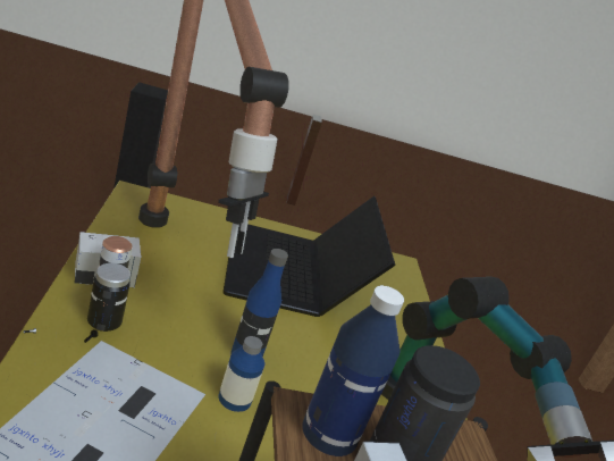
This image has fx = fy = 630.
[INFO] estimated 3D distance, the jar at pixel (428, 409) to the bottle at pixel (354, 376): 7.5 cm.
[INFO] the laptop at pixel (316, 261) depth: 153.0 cm.
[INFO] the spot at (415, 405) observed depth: 59.9 cm.
